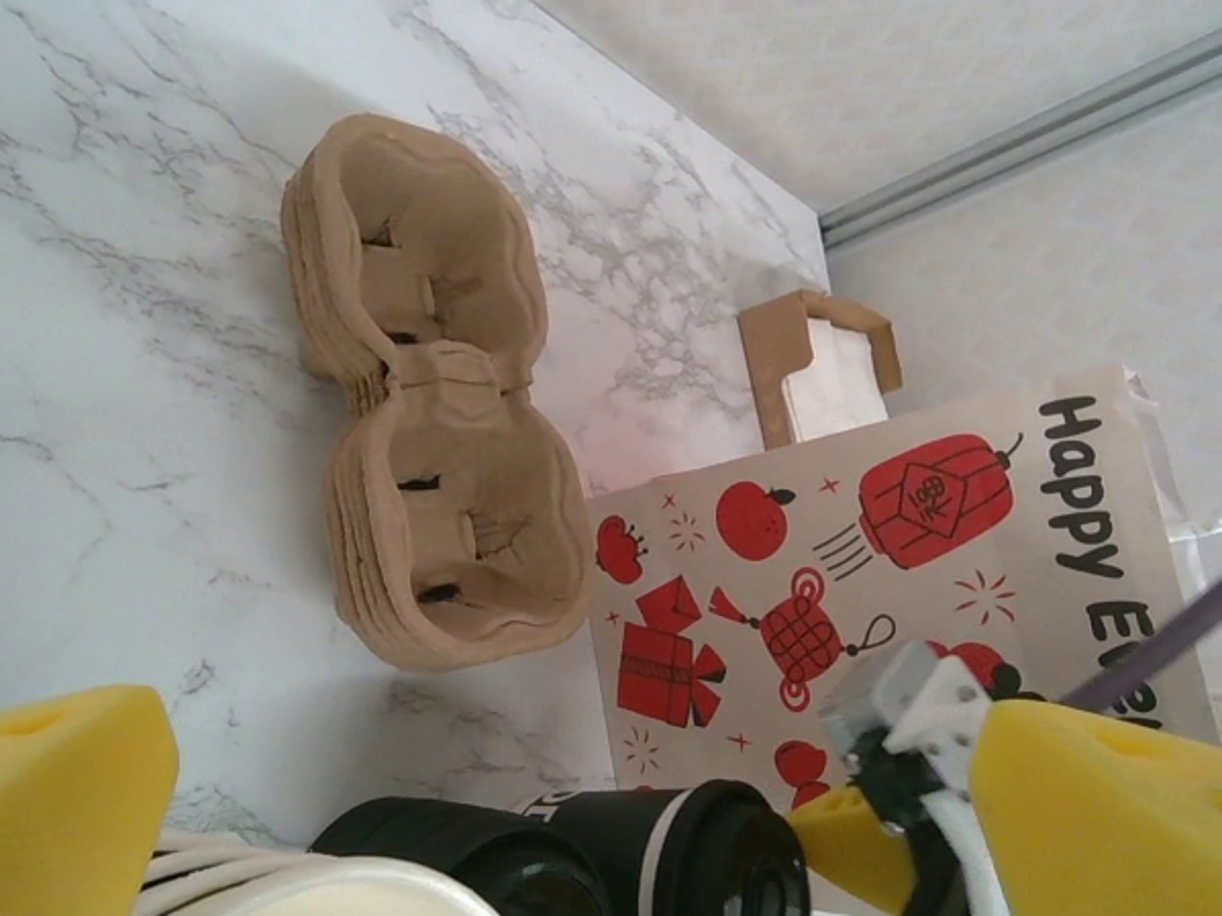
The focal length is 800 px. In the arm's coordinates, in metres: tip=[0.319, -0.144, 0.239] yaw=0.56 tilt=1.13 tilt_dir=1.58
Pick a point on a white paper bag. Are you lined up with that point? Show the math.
White paper bag: pixel (876, 551)
Where the gripper would land, going straight down: (24, 760)
Error right in the image ≈ 0.252 m
Error up in the image ≈ 0.089 m
Image right, in the arm's axes = (cos(yaw), sin(yaw)) = (cos(0.56), sin(0.56)) = (0.847, 0.531)
Image up, in the arm's axes = (-sin(yaw), cos(yaw)) = (-0.531, 0.847)
Move = error right × image right + error up × image up = 0.252 × (0.847, 0.531) + 0.089 × (-0.531, 0.847) = (0.166, 0.209) m
New position = tip + move = (0.319, -0.144) + (0.166, 0.209) = (0.485, 0.065) m
Length of the move = √(0.166² + 0.209²) = 0.267 m
Lined up (within 0.02 m)? 0.267 ≥ 0.02, so no
